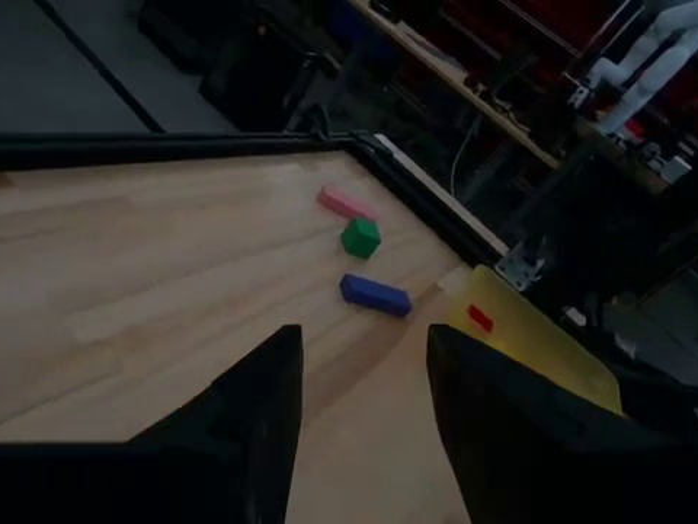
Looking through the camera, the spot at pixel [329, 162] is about 26 inches away.
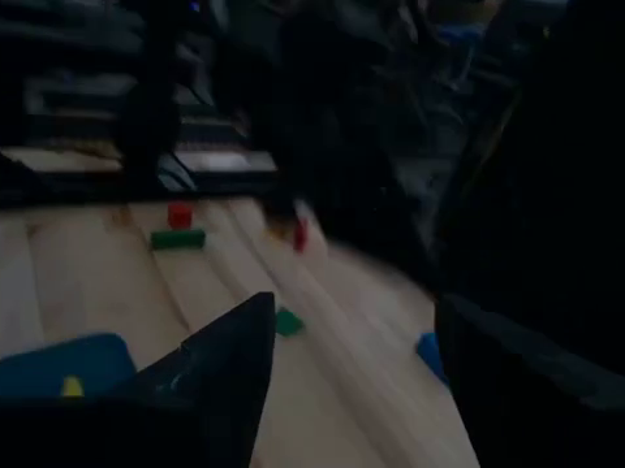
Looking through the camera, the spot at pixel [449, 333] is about 4 inches away.
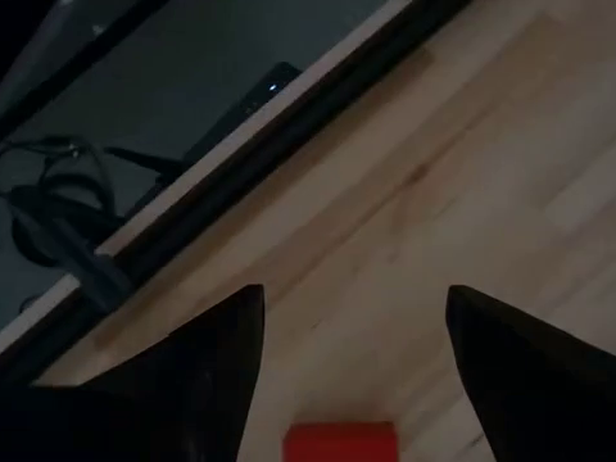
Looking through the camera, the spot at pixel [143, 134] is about 48 inches away.
